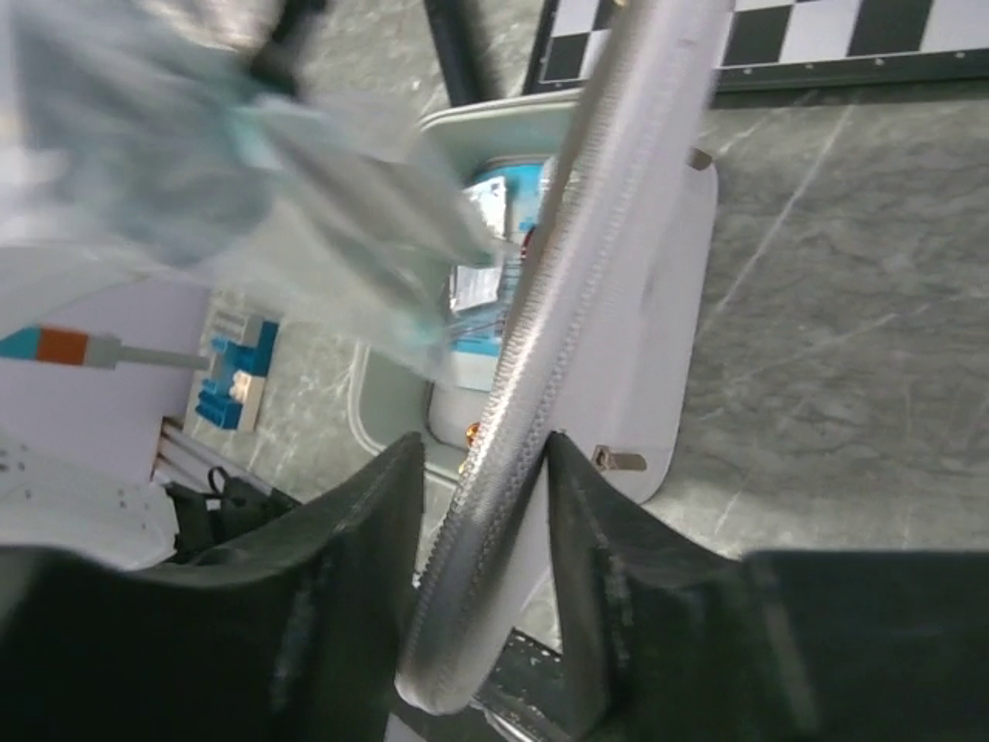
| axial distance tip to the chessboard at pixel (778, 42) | 12 inches. |
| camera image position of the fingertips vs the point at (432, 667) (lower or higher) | Higher. |
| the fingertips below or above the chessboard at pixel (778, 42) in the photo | Below. |
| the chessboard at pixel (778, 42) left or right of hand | Right. |
